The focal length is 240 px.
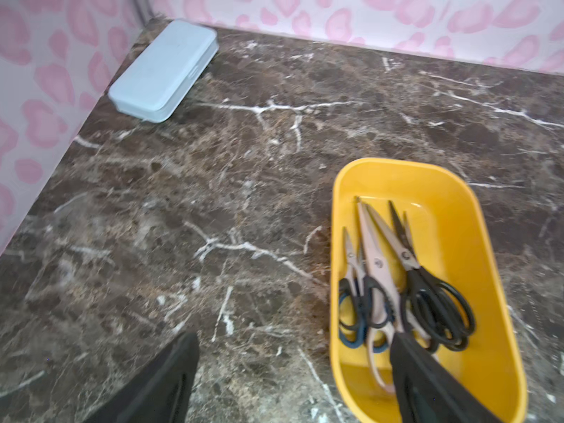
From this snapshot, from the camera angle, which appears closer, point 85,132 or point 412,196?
point 412,196

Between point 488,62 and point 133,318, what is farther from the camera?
point 488,62

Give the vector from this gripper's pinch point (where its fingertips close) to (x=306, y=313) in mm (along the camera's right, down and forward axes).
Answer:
(23, 58, 171)

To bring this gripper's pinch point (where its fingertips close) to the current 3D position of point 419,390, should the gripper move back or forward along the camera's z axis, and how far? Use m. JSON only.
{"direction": "back", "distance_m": 0.018}

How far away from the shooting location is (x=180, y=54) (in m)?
0.39

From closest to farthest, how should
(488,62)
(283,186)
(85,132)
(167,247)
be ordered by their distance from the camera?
(167,247) → (283,186) → (85,132) → (488,62)

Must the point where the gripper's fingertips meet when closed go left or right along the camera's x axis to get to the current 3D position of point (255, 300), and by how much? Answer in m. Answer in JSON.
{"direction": "left", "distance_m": 0.035}

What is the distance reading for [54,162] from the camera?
0.38 metres

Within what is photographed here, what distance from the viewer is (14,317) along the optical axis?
0.26 metres

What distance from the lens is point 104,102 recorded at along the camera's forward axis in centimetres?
38.8

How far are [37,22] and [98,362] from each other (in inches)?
16.60

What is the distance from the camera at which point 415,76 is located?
1.421 ft

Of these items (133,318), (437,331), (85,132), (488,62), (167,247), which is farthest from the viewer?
(488,62)

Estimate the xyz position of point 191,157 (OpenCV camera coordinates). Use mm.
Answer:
(-130, -74, 349)

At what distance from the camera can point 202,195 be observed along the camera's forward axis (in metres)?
0.32

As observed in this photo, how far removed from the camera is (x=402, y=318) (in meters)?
0.24

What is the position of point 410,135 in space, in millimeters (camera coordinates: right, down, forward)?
(210, -116, 375)

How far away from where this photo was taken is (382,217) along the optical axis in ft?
1.03

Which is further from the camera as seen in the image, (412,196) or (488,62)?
(488,62)

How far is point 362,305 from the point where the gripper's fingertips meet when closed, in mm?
182

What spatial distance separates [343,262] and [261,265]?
0.327 ft

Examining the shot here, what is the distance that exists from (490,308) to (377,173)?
172mm

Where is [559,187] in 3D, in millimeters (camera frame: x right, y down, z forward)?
(424, -35, 339)

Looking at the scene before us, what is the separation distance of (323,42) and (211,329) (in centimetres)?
50.6

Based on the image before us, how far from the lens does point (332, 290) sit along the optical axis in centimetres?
21.3

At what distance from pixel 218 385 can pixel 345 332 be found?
0.14 m

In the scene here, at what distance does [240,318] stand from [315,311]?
84 millimetres
